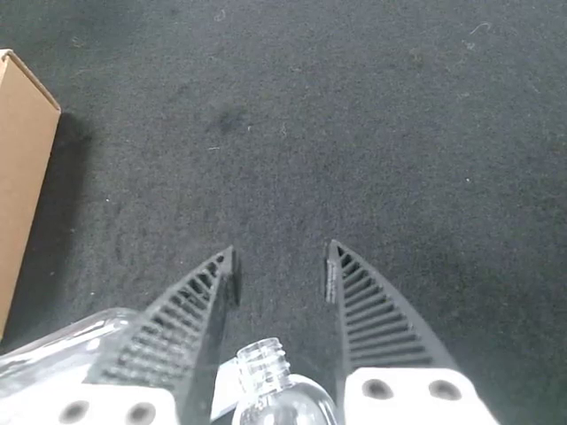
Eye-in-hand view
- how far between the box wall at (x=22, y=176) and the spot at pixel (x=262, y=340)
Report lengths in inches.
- Approximately 6.4in.
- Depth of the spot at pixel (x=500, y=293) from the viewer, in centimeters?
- Approximately 18.3cm.
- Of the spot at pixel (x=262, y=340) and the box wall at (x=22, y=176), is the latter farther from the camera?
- Yes.
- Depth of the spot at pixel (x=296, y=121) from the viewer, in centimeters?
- Approximately 24.3cm.
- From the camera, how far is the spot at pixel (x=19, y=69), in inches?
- Approximately 9.0in.
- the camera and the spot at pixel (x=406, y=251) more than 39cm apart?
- No.
